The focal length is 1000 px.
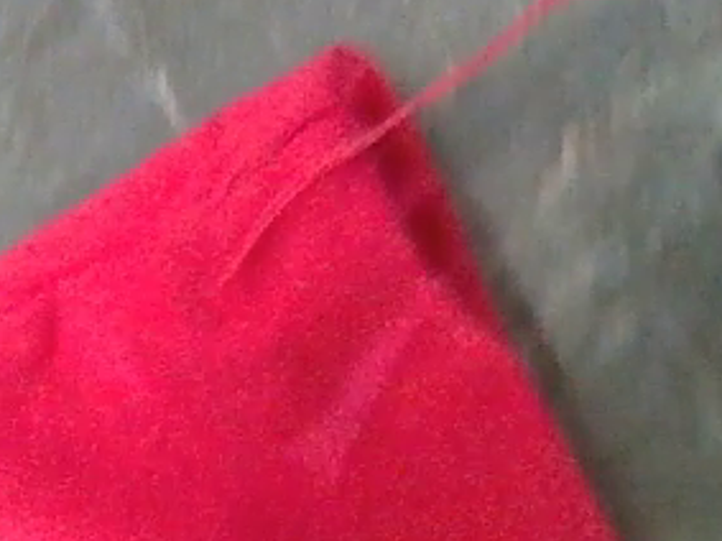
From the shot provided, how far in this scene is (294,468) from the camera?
9.2 cm

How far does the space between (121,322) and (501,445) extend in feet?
0.128

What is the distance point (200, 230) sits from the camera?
0.314 feet

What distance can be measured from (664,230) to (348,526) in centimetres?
3.7

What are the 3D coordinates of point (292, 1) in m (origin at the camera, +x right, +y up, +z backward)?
(-0.007, 0.025, -0.094)

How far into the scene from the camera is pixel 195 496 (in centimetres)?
9.6

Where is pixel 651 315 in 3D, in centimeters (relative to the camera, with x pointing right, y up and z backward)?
(2.3, -0.4, -8.5)

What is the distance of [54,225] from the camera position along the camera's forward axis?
0.103 metres

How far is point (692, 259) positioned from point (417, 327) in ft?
0.075

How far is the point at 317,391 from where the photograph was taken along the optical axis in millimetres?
92

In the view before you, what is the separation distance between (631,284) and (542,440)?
0.049 feet

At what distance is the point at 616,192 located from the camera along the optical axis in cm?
8.5

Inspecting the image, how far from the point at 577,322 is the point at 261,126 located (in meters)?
0.034

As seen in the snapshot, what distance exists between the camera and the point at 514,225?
88mm

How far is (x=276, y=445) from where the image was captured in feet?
0.304

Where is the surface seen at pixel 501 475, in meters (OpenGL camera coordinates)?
(0.012, -0.018, -0.087)

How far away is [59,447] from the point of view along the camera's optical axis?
10.0 cm
